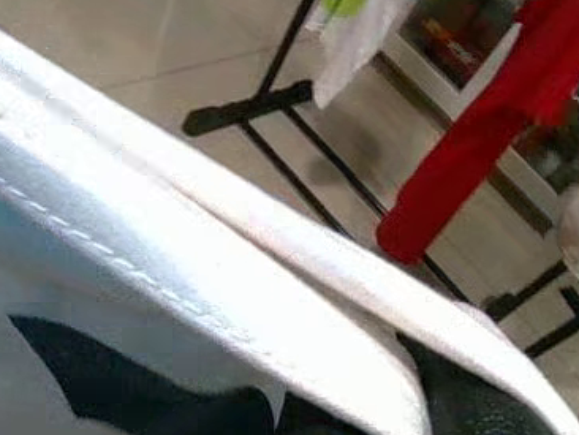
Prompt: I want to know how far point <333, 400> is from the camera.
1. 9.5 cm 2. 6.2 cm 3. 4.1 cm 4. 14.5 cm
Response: 2. 6.2 cm

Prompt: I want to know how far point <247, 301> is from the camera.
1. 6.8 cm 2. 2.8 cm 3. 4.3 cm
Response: 1. 6.8 cm

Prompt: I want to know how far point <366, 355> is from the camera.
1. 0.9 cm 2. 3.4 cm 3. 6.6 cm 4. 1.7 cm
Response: 3. 6.6 cm

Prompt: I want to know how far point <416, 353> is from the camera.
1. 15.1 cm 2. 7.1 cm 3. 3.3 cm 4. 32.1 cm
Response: 2. 7.1 cm

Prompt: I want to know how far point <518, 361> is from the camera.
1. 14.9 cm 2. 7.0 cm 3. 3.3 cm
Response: 2. 7.0 cm

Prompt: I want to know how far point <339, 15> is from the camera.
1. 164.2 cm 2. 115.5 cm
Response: 2. 115.5 cm

